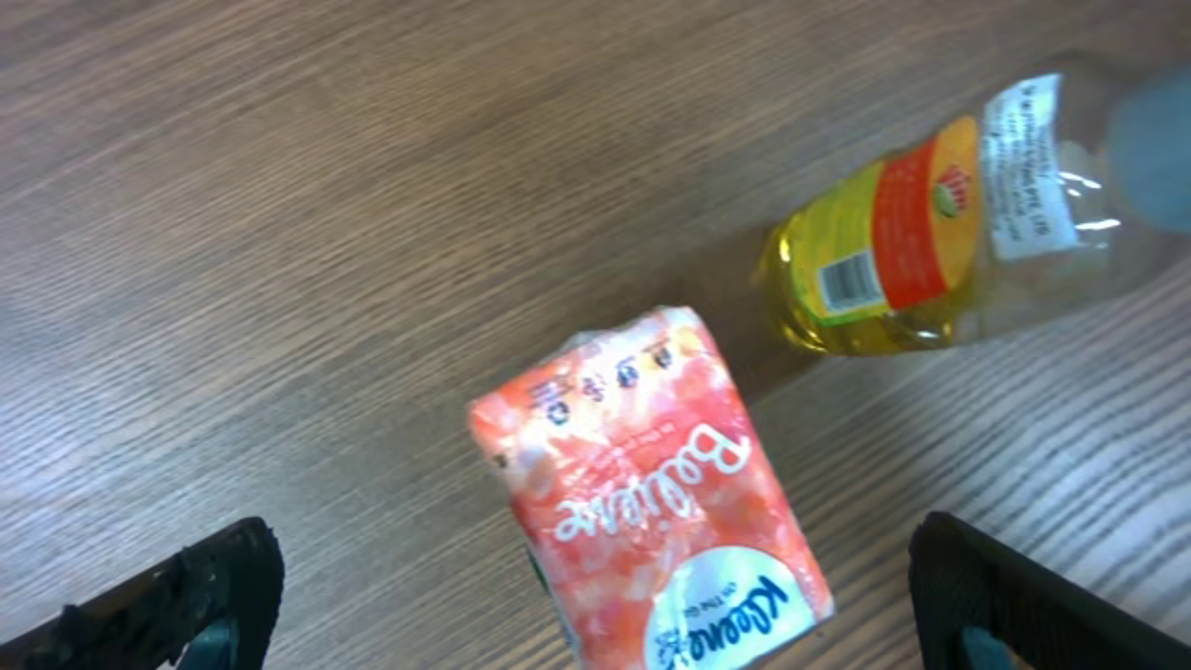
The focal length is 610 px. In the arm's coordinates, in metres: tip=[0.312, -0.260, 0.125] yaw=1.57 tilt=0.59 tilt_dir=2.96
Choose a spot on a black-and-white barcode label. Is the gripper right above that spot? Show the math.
Black-and-white barcode label: at (1028, 211)
Spot straight below the gripper: (578, 521)
Gap right in the picture ≈ 0.091 m
Gap up in the picture ≈ 0.063 m
Picture right, in the arm's axes = (cos(yaw), sin(yaw)) = (cos(1.57), sin(1.57)) = (0.001, 1.000)
Picture up, in the arm's axes = (-sin(yaw), cos(yaw)) = (-1.000, 0.001)
Move = gap right * picture right + gap up * picture up = 0.091 * (0.001, 1.000) + 0.063 * (-1.000, 0.001) = (-0.063, 0.091) m
Goal = tip + move = (0.312, -0.260) + (-0.063, 0.091) = (0.249, -0.169) m
Length of the move = sqrt((-0.063)^2 + 0.091^2) = 0.111 m
Lined up (within 0.02 m)? 0.111 >= 0.02, so no
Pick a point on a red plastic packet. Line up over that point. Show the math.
Red plastic packet: at (618, 440)
Spot straight below the gripper: (578, 521)
Gap right in the picture ≈ 0.009 m
Gap up in the picture ≈ 0.016 m
Picture right, in the arm's axes = (cos(yaw), sin(yaw)) = (cos(1.57), sin(1.57)) = (0.001, 1.000)
Picture up, in the arm's axes = (-sin(yaw), cos(yaw)) = (-1.000, 0.001)
Move = gap right * picture right + gap up * picture up = 0.009 * (0.001, 1.000) + 0.016 * (-1.000, 0.001) = (-0.016, 0.009) m
Goal = tip + move = (0.312, -0.260) + (-0.016, 0.009) = (0.296, -0.251) m
Length of the move = sqrt((-0.016)^2 + 0.009^2) = 0.018 m
Lined up already (within 0.02 m)? 0.018 < 0.02, so yes
